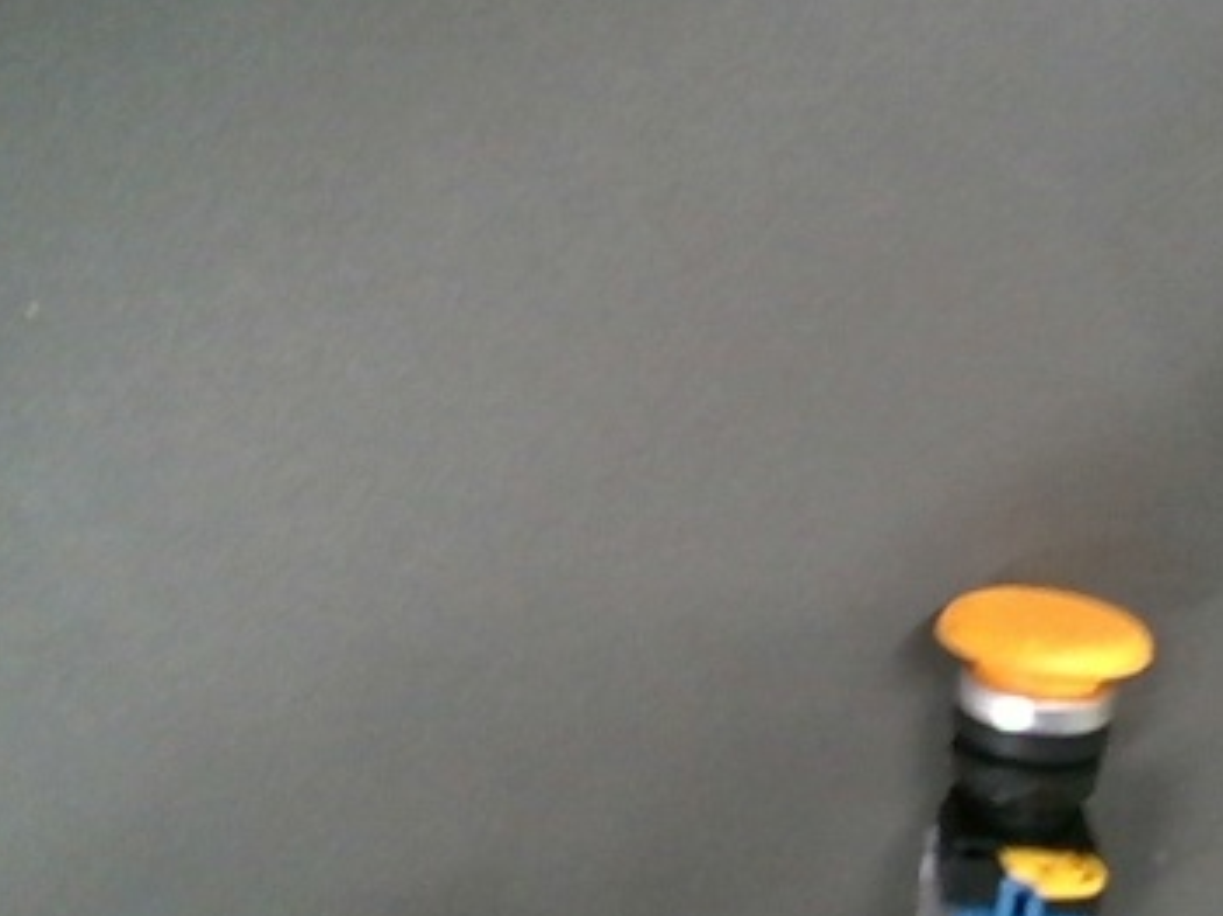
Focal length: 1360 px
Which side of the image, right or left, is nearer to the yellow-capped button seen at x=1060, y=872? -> Right.
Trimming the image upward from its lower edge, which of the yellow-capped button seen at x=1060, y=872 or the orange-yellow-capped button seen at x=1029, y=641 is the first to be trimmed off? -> The yellow-capped button.
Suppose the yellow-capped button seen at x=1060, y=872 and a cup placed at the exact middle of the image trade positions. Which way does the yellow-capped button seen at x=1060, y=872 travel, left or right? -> Left.
